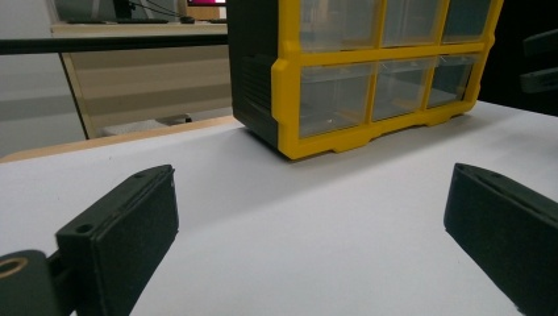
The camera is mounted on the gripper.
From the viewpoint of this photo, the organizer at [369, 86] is 36.0 centimetres away.
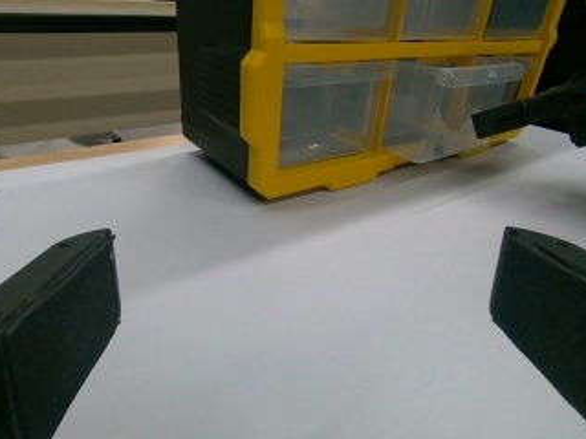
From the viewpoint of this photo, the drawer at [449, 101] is 33.9 centimetres away.
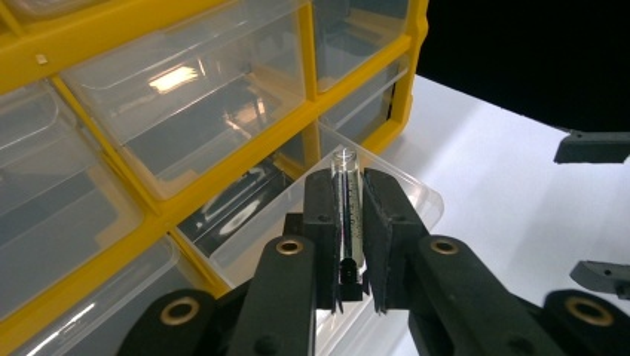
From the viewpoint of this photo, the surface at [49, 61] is 10.2 centimetres away.
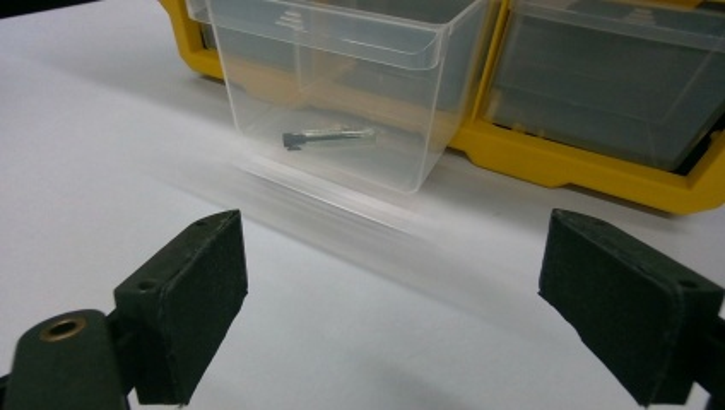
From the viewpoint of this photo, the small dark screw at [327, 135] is 18.5 centimetres away.
